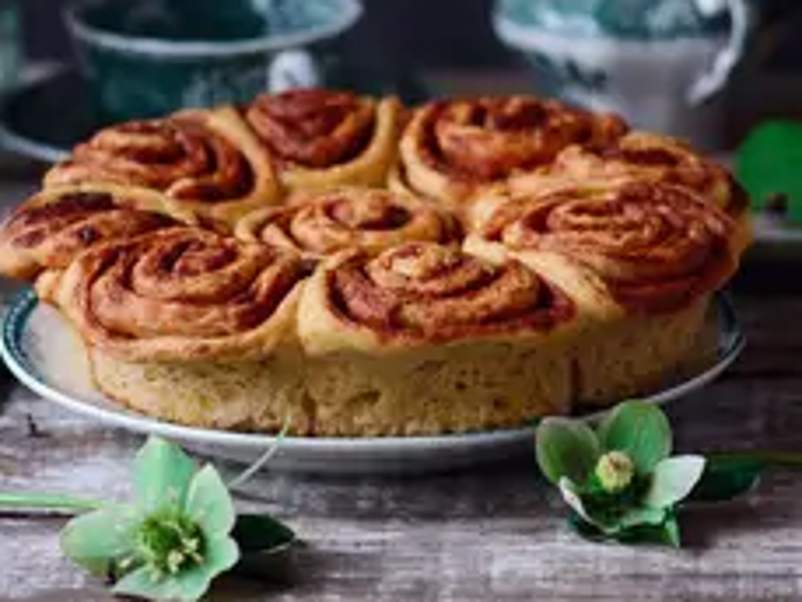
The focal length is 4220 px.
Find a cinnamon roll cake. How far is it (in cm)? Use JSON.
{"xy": [376, 260], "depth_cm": 137.2}
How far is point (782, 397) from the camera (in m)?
1.446
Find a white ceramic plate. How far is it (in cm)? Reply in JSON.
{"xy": [299, 453], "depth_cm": 136.1}
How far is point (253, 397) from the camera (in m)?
1.358
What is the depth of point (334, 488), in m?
1.378
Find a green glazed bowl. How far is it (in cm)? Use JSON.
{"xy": [208, 40], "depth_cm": 172.0}
